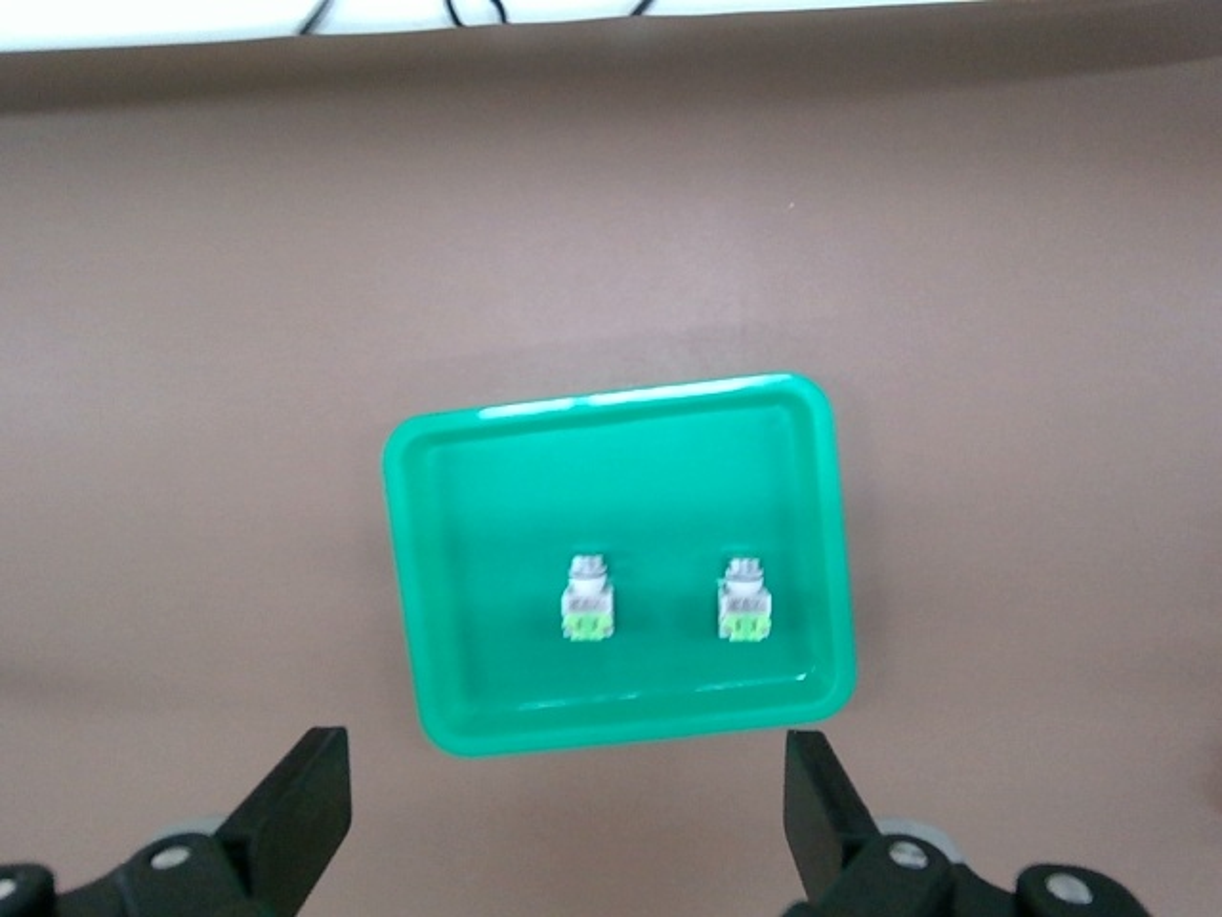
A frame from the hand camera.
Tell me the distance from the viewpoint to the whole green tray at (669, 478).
0.57 m

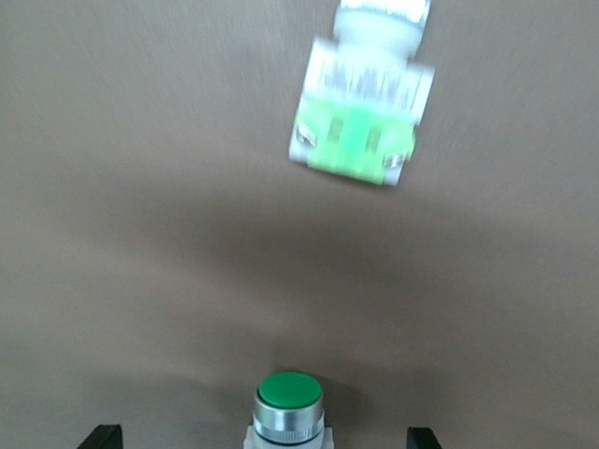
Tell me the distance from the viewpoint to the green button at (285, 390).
0.19 m

